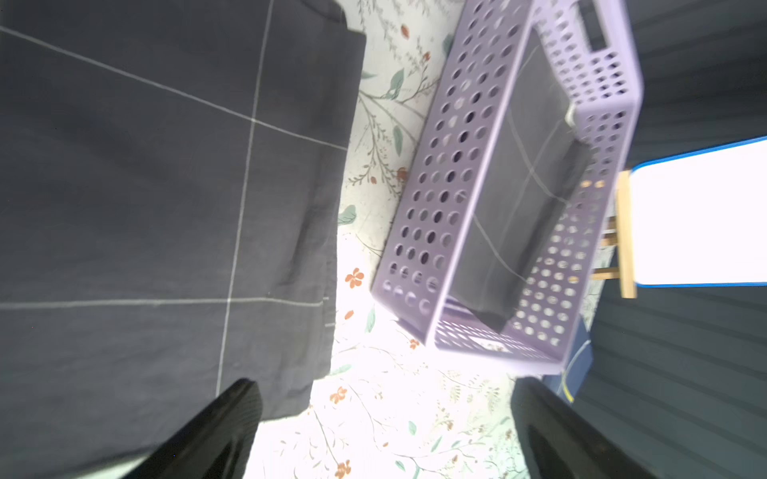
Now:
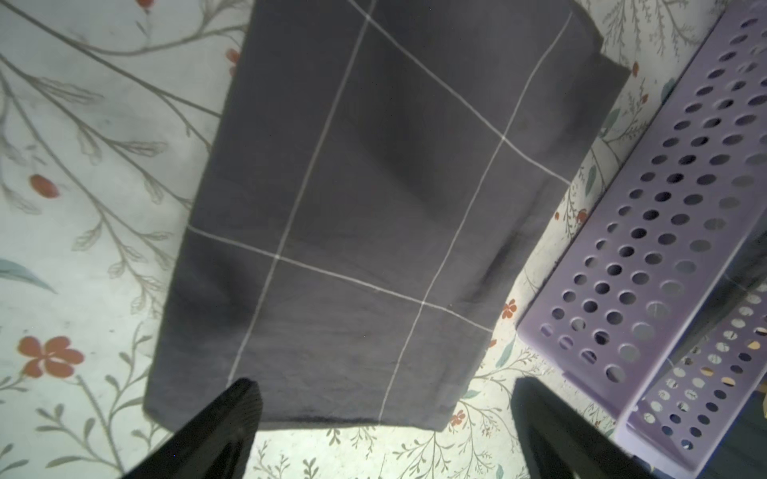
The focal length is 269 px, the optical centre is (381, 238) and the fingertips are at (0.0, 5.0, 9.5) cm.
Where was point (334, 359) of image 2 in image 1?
[126, 388]
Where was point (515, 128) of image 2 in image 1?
[264, 109]
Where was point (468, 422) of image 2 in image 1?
[353, 395]
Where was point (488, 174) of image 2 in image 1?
[253, 158]
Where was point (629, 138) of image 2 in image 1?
[425, 94]
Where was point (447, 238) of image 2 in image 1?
[229, 231]
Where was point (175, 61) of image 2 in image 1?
out of view
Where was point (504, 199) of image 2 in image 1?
[288, 179]
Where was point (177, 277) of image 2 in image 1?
out of view
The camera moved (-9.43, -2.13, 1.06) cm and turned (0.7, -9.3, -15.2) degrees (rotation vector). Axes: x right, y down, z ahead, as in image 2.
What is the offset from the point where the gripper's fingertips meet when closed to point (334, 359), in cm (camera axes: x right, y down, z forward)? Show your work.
In image 1: (126, 388)
Lens distortion: small
Without the rotation = (126, 388) rotated by (-0.7, 9.3, 15.2) degrees = (172, 314)
Shift in x = 172 - 334 = -162 px
Pixels from centre = 172 - 381 = -209 px
Depth = (focal length * move right - pixels from centre * move ahead) / shift = (269 * (-9.43) - (-209) * 1.06) / (-162) = (-2536.67 - (-221.54)) / (-162) = -2315.13 / (-162) = 14.3 cm
Right of the camera ≈ -2.5 cm
Down from the camera ≈ 6.1 cm
Offset = (right, down, depth) - fingertips = (-2.5, 6.1, 14.3) - (0.0, 5.0, 9.5) = (-2.5, 1.1, 4.8) cm
Between the fingers? no
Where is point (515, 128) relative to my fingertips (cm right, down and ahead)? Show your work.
In image 1: (264, 109)
Lens distortion: small
Without the rotation = (264, 109) rotated by (-0.7, 9.3, 15.2) degrees = (348, 99)
Shift in x = 348 - 515 = -167 px
Pixels from centre = 348 - 381 = -33 px
Depth = (focal length * move right - pixels from centre * move ahead) / shift = (269 * (-9.43) - (-33) * 1.06) / (-167) = (-2536.67 - (-34.98)) / (-167) = -2501.69 / (-167) = 15.0 cm
Right of the camera ≈ 7.5 cm
Down from the camera ≈ -5.7 cm
Offset = (right, down, depth) - fingertips = (7.5, -5.7, 15.0) - (0.0, 5.0, 9.5) = (7.5, -10.7, 5.5) cm
Between the fingers? no
